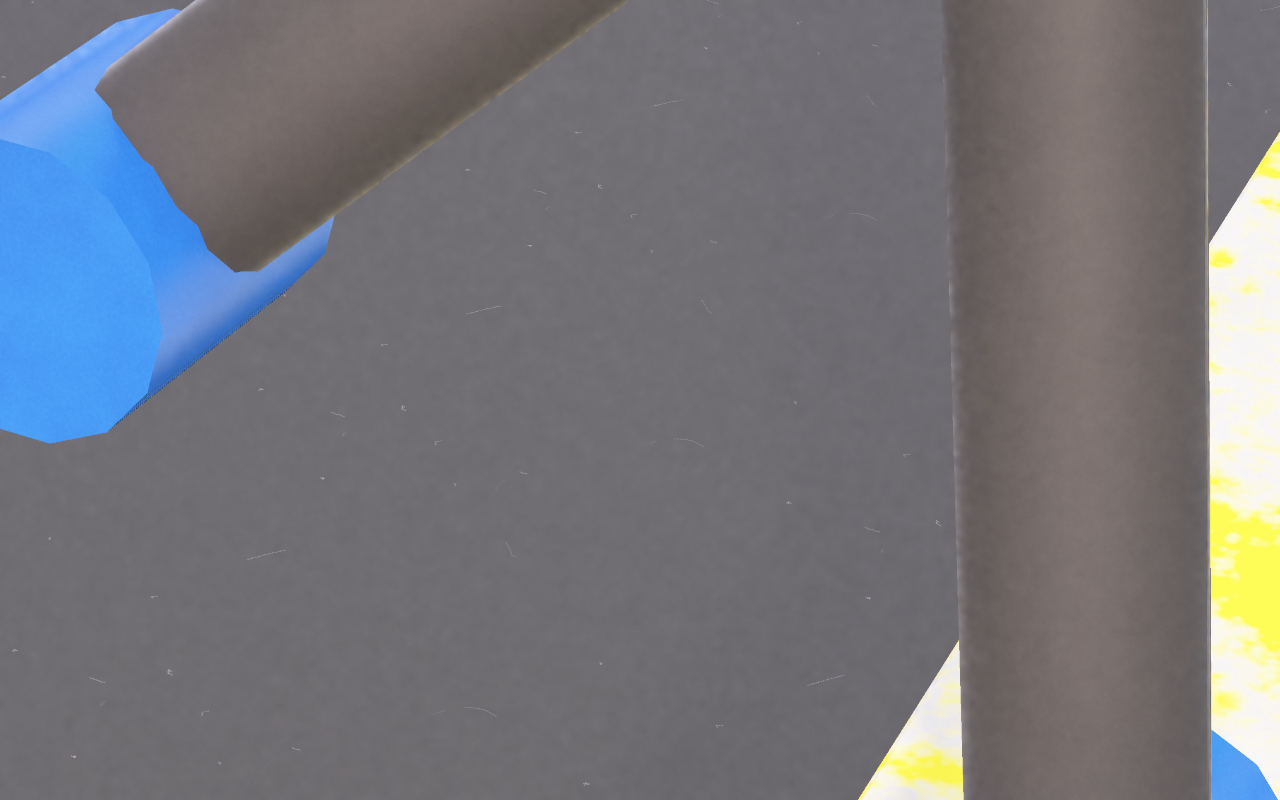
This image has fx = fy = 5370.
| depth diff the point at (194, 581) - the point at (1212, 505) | 1.64 m |
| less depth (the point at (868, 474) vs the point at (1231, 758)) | the point at (1231, 758) |
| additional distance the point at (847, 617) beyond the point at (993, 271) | 2.12 m |
